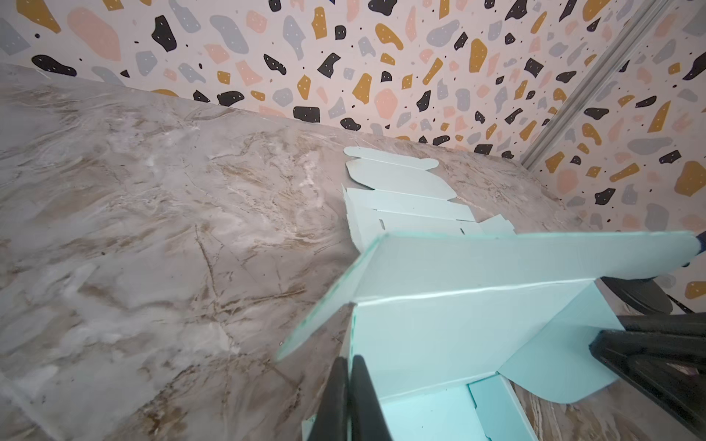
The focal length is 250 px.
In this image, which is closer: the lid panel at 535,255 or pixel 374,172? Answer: lid panel at 535,255
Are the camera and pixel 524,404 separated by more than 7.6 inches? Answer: Yes
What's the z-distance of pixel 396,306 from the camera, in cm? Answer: 11.7
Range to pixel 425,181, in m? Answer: 0.474
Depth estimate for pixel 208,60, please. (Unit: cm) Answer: 42.9
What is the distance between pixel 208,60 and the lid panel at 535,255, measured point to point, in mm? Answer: 539
